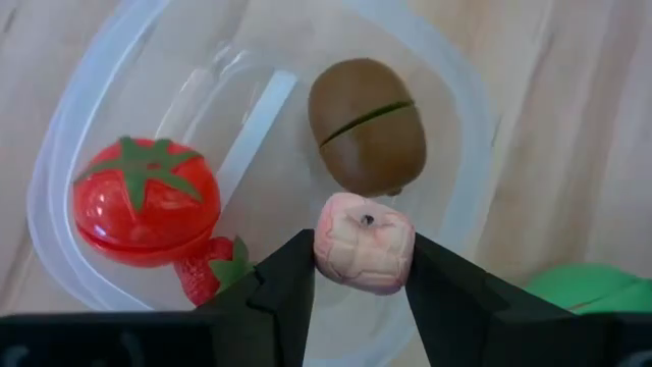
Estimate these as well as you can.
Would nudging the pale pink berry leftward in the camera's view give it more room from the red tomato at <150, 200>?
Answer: no
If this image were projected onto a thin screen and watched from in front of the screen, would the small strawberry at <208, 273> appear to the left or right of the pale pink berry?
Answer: left
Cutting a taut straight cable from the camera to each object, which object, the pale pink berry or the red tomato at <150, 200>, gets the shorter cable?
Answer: the pale pink berry
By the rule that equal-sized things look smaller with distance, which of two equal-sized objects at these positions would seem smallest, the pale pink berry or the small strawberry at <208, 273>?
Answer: the small strawberry
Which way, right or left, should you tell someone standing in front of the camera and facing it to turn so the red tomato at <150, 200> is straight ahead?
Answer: right
